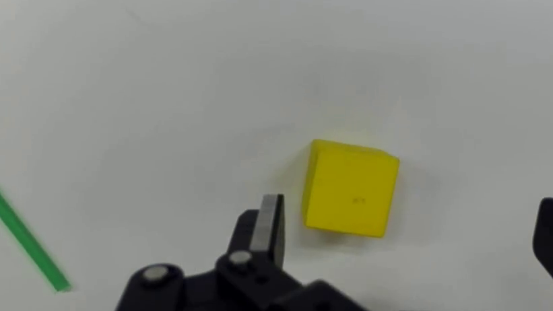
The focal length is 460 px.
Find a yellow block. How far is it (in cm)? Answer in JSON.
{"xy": [350, 192], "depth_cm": 27.2}
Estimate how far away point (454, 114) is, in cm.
32.0
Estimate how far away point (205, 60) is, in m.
0.304
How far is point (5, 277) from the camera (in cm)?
31.4
